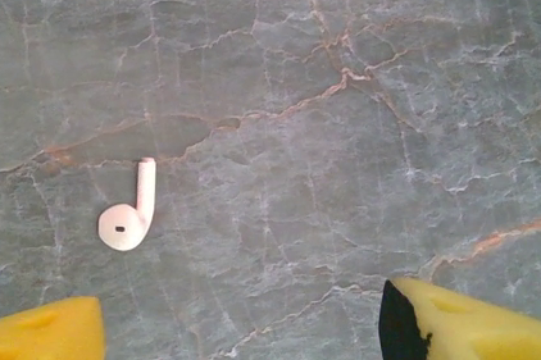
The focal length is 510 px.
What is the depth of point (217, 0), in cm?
20.3
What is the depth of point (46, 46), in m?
0.18
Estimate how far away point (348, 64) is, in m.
0.22
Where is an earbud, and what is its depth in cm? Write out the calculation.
Position in the image: (124, 224)
Edges: (108, 245), (154, 182)
Apparent size = sqrt((154 - 108)^2 + (245 - 182)^2) = 78 px
Real size: about 2.7 cm
Distance from the camera = focal length * real size / apparent size = 510 * 2.7 / 78 = 17.7 cm
